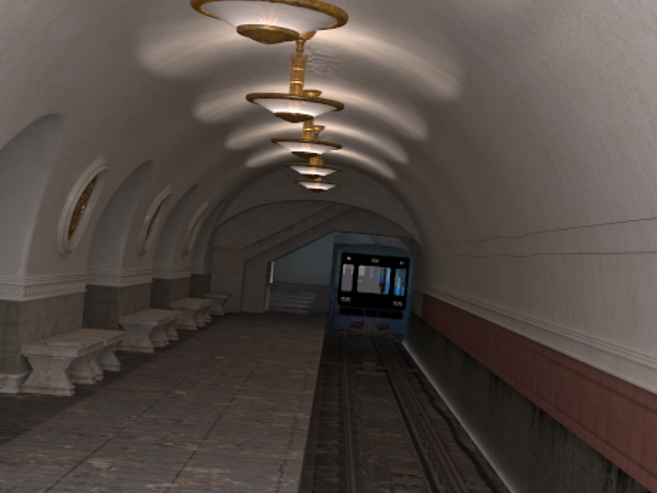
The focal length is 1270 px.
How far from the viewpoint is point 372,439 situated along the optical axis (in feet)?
66.4

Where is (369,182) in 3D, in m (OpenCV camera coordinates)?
(1.05, -1.63, 32.22)

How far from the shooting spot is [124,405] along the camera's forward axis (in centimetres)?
1337

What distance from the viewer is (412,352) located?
121 ft

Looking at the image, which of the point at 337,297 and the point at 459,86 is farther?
the point at 337,297

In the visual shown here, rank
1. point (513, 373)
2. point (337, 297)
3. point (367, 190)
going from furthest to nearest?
point (337, 297) > point (367, 190) > point (513, 373)

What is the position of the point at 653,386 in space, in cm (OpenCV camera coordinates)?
(229, 99, 877)

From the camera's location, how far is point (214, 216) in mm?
31308

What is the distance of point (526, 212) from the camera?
13.9m

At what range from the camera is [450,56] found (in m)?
11.6

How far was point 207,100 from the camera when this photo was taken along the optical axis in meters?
17.0

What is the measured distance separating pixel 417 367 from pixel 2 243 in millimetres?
20490

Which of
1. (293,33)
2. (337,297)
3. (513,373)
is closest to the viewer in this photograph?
(293,33)

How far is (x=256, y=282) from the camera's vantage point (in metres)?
34.7

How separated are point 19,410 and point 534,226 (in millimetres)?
5620

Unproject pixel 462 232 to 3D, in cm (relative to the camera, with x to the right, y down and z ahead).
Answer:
(227, -24, 2139)

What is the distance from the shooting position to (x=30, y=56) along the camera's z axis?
10214 mm

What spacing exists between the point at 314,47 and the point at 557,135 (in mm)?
4389

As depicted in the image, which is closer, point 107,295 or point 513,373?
point 513,373

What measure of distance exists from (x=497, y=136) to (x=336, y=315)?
73.1 feet

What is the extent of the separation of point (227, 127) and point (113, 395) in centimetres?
724

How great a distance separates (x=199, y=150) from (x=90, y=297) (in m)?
3.08

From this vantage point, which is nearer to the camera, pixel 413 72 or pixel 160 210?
pixel 413 72
